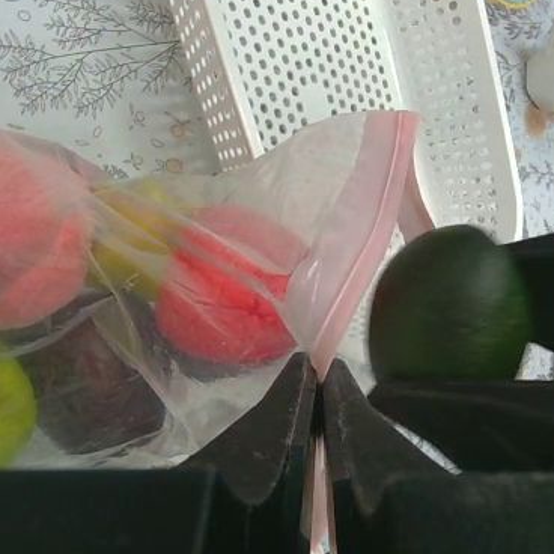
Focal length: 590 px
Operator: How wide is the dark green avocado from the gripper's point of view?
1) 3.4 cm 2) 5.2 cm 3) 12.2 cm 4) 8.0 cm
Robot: 2
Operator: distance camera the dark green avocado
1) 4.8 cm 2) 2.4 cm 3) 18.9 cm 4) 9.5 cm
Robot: 3
